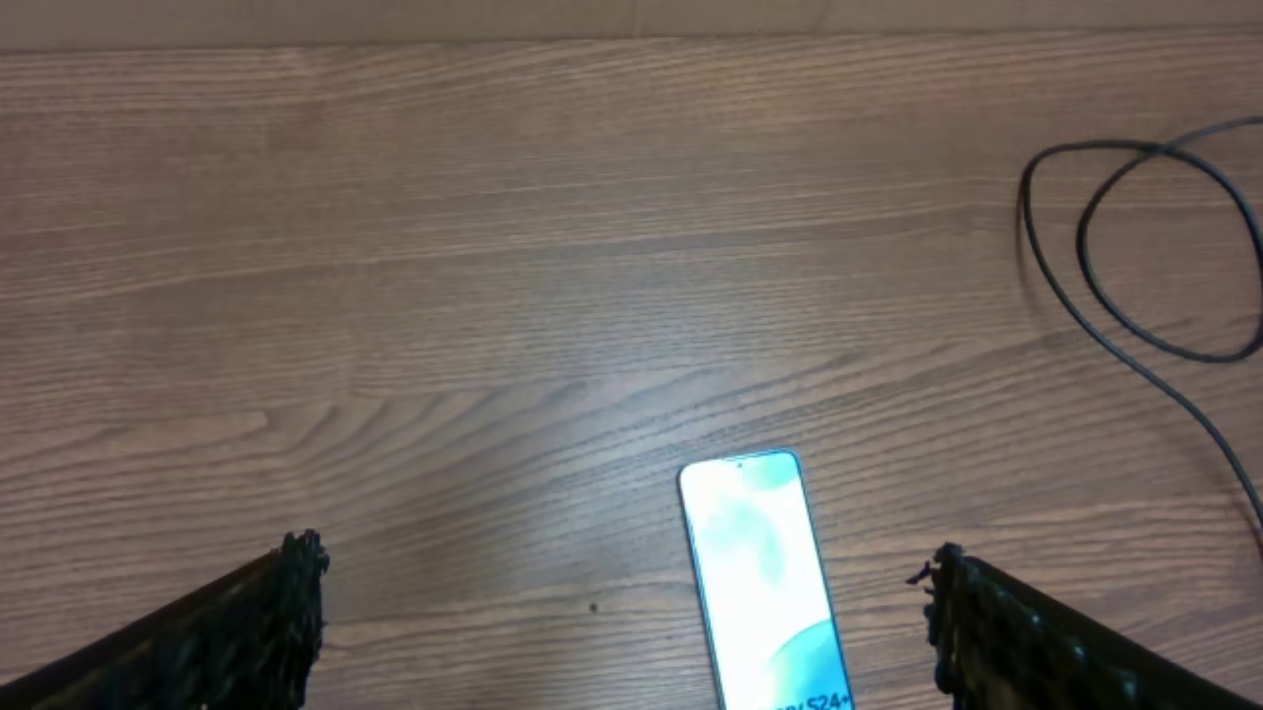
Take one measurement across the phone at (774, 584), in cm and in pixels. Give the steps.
True size ~ 7.4 cm
Opposite edges: (702, 599), (824, 575)
Size in pixels = sqrt((824 - 702)**2 + (599 - 575)**2) = 124 px
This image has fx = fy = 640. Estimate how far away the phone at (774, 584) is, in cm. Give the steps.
Depth = focal length * true size / size in pixels = 640 * 7.4 / 124 = 38.2 cm
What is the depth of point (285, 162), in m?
0.41
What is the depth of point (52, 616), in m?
0.33
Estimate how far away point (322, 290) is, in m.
0.40
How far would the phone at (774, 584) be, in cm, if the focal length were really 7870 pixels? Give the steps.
Depth = focal length * true size / size in pixels = 7870 * 7.4 / 124 = 469.7 cm
